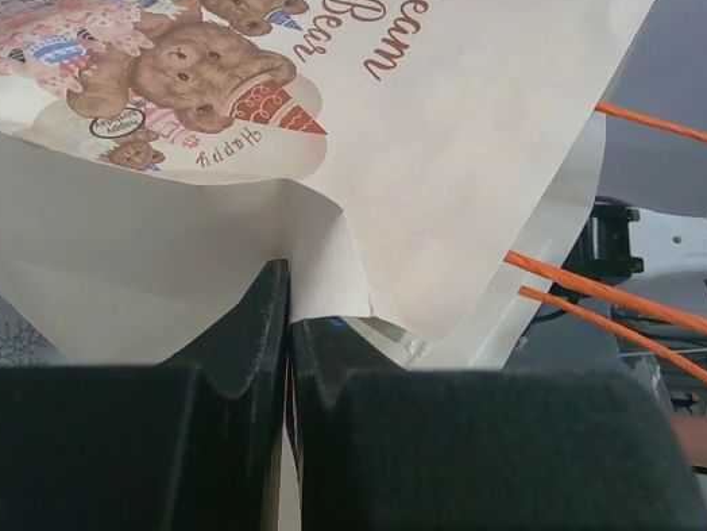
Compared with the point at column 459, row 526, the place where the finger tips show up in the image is higher.
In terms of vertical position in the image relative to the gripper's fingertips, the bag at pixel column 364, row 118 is further up.
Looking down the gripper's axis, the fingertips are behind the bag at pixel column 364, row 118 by 3 inches.
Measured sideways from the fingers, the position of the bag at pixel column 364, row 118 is 1 inch to the right.
